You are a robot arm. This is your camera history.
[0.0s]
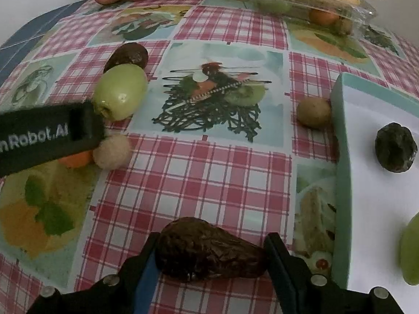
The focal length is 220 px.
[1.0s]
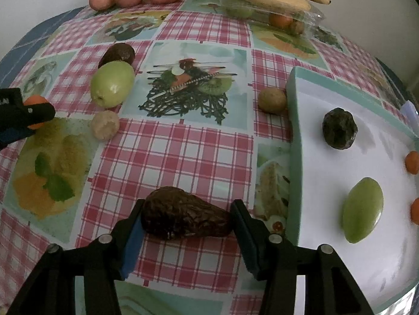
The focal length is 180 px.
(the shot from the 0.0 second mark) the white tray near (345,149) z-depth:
121 mm
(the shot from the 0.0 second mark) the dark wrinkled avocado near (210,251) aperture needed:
27 mm
